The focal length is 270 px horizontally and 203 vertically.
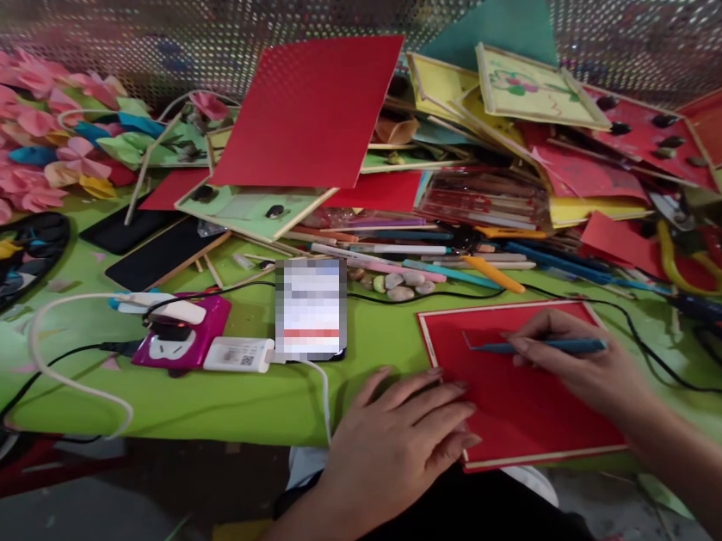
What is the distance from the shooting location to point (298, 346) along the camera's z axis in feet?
0.891

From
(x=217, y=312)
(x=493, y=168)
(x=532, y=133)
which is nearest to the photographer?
(x=217, y=312)

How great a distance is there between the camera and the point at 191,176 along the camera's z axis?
423mm

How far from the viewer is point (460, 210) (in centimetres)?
36.1

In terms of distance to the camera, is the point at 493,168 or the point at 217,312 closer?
the point at 217,312

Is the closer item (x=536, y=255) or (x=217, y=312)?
(x=217, y=312)

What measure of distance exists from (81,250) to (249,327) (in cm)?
27.9

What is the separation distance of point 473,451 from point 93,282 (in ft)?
1.555

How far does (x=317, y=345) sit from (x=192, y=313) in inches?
4.97

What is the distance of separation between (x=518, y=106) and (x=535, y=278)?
255mm

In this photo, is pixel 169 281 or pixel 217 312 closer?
pixel 217 312

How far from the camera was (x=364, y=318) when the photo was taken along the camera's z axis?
302mm

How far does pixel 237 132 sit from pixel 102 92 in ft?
0.904

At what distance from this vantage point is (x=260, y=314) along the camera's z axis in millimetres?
303

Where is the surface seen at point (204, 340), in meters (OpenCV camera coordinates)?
(-0.152, 0.091, 0.259)

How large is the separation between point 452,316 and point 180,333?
27.6 centimetres

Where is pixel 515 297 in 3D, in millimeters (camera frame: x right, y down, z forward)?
(181, 44, 319)

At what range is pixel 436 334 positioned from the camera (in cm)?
29.0

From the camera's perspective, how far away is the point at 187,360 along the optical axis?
0.245m

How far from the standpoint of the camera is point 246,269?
337 millimetres

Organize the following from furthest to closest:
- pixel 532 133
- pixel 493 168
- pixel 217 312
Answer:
pixel 493 168
pixel 532 133
pixel 217 312

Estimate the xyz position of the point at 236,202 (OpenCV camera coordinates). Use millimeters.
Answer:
(-150, -107, 333)

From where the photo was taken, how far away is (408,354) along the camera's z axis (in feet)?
0.908
